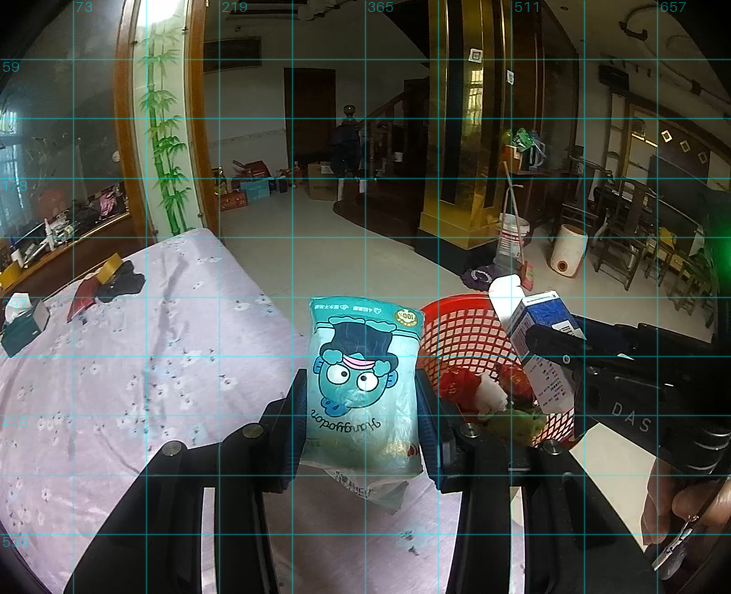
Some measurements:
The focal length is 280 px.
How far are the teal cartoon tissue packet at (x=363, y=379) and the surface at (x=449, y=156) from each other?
187.7cm
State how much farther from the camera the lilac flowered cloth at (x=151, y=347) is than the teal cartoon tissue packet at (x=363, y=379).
18.2cm
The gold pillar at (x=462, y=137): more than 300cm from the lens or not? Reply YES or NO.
NO
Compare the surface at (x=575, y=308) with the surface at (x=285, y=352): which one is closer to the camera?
the surface at (x=285, y=352)
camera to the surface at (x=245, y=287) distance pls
38.9cm
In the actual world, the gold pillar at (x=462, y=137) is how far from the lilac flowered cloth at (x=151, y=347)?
183.3cm
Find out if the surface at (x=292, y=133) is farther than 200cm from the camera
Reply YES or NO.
YES
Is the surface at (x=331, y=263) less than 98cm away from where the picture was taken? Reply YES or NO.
NO
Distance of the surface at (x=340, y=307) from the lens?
11.9cm
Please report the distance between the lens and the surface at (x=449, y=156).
159.2cm
